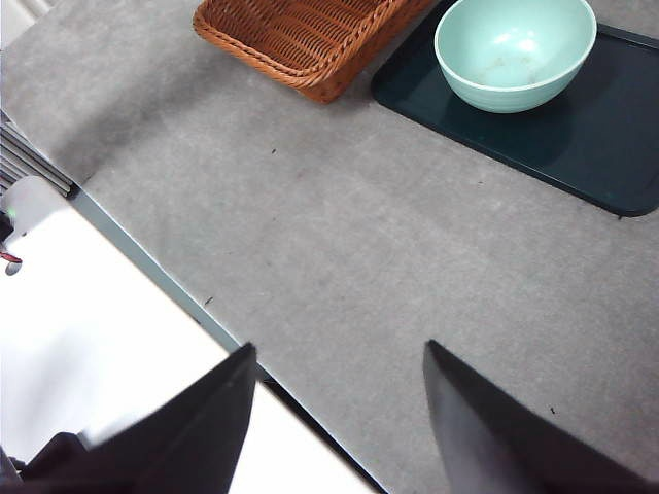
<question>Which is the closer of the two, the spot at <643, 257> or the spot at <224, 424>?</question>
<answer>The spot at <224, 424></answer>
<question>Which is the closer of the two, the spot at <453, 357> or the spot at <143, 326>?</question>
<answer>The spot at <453, 357></answer>
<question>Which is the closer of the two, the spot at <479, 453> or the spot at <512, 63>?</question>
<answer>The spot at <479, 453></answer>
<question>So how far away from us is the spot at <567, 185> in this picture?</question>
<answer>13.9 in</answer>
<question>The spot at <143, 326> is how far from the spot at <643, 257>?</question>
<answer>15.4 in</answer>
